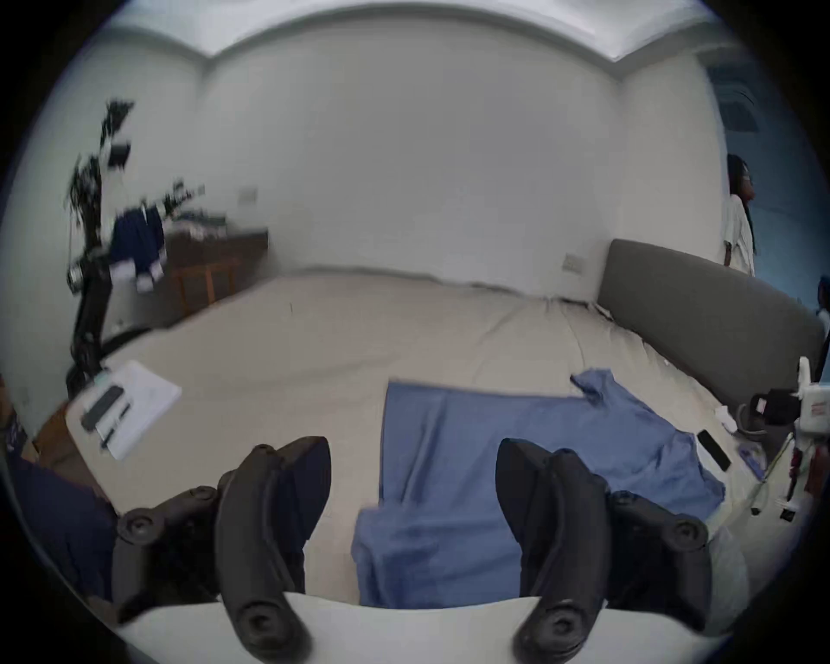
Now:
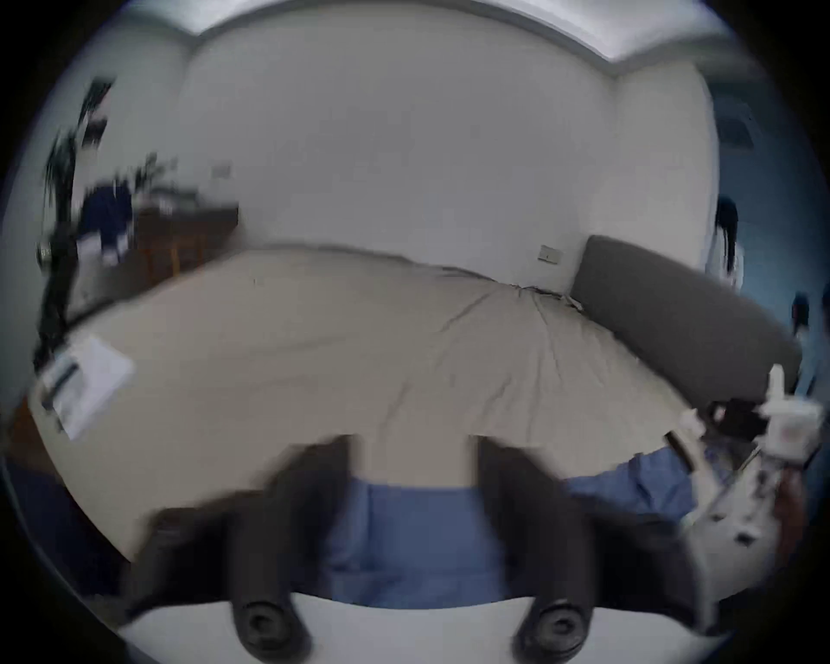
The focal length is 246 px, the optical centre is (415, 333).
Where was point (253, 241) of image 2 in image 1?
[283, 267]
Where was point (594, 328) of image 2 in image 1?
[623, 334]
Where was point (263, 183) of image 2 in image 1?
[290, 210]
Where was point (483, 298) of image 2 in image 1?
[513, 312]
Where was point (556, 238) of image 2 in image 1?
[579, 246]
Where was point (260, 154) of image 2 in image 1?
[285, 183]
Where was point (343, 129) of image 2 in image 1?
[363, 154]
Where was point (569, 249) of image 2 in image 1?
[592, 256]
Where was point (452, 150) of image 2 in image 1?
[470, 168]
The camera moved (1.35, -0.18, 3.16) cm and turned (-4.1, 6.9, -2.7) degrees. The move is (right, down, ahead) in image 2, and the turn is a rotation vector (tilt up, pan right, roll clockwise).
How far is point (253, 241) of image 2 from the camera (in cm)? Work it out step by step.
Same point in image 1: (283, 267)
Lens distortion: too large to triangulate
Estimated depth ≈ 126.7 cm
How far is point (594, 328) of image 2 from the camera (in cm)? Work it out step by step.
Same point in image 1: (623, 334)
Lens distortion: too large to triangulate
Estimated depth ≈ 102.0 cm
